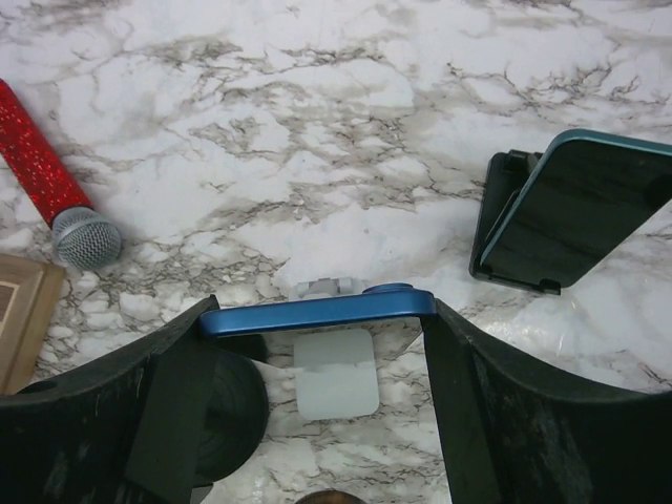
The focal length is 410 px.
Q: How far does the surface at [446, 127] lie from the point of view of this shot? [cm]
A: Roughly 37.9cm
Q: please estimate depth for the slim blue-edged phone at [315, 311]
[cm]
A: Roughly 11.7cm
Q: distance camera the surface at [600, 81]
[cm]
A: Roughly 37.6cm
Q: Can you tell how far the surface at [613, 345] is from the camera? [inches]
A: Roughly 12.9in
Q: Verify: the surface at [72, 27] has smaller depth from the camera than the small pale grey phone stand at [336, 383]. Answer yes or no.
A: No
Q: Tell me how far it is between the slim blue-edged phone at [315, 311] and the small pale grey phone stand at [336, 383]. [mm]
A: Roughly 233mm
